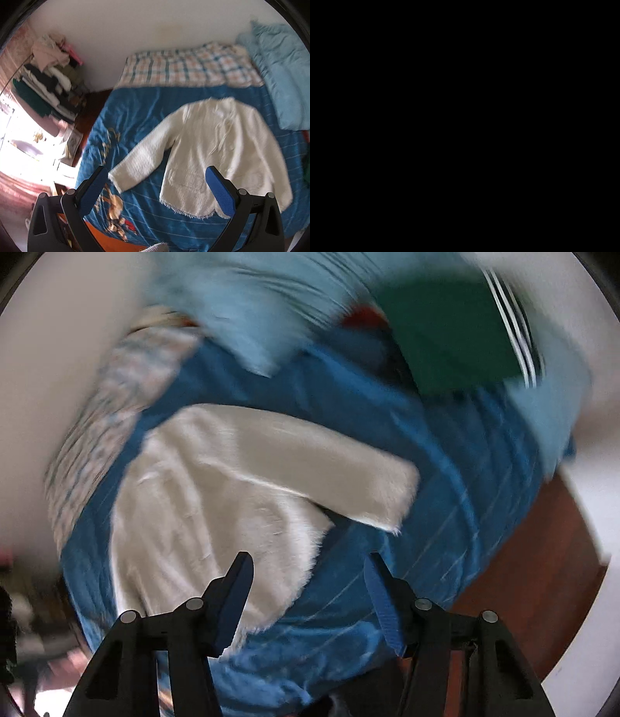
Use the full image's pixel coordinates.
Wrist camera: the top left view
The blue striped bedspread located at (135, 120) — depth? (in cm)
Depth: 63.1 centimetres.
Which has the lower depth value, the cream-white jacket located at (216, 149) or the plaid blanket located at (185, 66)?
The cream-white jacket is closer.
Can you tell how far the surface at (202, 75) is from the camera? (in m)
The camera is 0.660 metres from the surface at (202, 75).
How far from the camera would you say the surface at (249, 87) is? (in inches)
Roughly 20.0 inches.
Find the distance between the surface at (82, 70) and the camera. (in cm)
126.2 centimetres.
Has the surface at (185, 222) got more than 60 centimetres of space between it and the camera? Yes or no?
No
